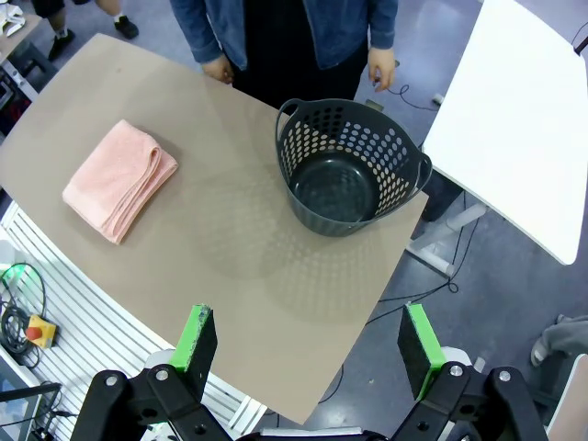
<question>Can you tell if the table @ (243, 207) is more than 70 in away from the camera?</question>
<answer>nope</answer>
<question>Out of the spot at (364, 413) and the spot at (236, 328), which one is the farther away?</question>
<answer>the spot at (364, 413)</answer>
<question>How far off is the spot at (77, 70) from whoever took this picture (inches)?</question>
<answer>32.8 in</answer>
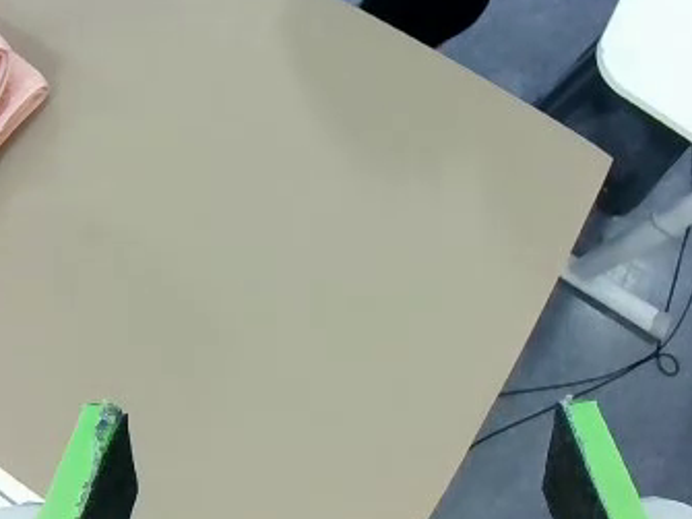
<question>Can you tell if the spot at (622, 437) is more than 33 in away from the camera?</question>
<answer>yep</answer>
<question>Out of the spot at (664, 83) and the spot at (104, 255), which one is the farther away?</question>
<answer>the spot at (664, 83)</answer>
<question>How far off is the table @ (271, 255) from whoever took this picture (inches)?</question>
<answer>28.3 in</answer>
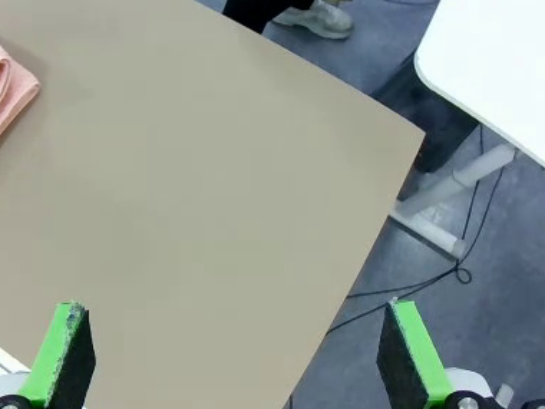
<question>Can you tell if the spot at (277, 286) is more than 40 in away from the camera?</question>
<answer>nope</answer>
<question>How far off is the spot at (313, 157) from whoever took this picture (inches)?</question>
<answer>29.7 in</answer>
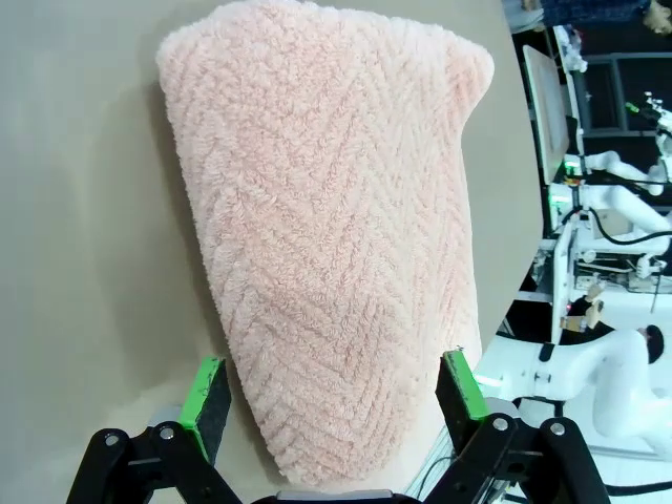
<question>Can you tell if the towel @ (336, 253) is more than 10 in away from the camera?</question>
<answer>nope</answer>
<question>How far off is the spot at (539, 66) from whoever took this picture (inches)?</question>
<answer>56.2 in</answer>
